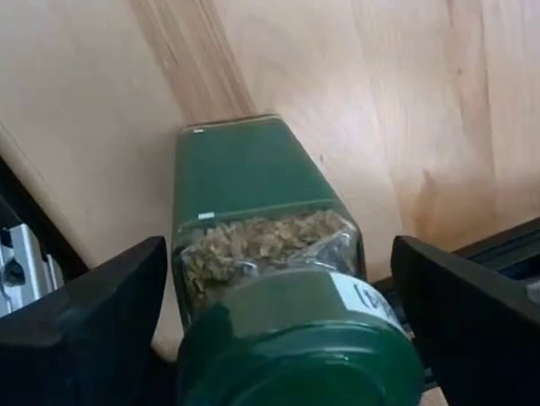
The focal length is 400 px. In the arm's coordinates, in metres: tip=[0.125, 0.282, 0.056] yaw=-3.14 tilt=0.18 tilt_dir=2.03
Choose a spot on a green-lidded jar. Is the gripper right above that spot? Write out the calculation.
Green-lidded jar: at (271, 261)
Where the gripper would land: (261, 156)
Offset right in the picture ≈ -0.007 m (measured parallel to the ground, though from here the point appears right of the landing spot)
Offset up in the picture ≈ 0.015 m (measured parallel to the ground, though from here the point appears below the landing spot)
Picture right, in the arm's axes = (cos(yaw), sin(yaw)) = (cos(-3.14), sin(-3.14)) = (-1.000, -0.002)
Picture up, in the arm's axes = (-sin(yaw), cos(yaw)) = (0.002, -1.000)
Move = offset right × picture right + offset up × picture up = -0.007 × (-1.000, -0.002) + 0.015 × (0.002, -1.000) = (0.007, -0.015) m
Target = tip + move = (0.125, 0.282) + (0.007, -0.015) = (0.132, 0.267) m
Distance to move = √(0.007² + (-0.015)²) = 0.017 m
Lined up (within 0.02 m)? 0.017 < 0.02, so yes
